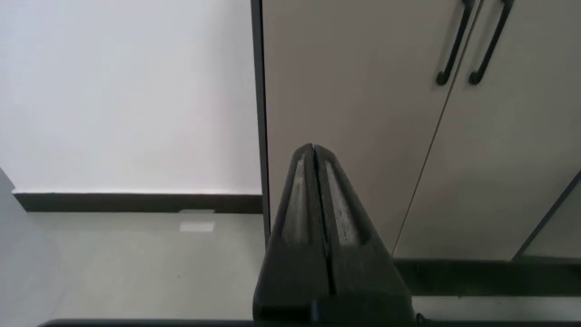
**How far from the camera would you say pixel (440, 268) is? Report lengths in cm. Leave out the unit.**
50.5

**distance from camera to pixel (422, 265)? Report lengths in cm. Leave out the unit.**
50.4

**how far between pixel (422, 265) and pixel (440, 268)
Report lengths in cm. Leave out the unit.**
3.2

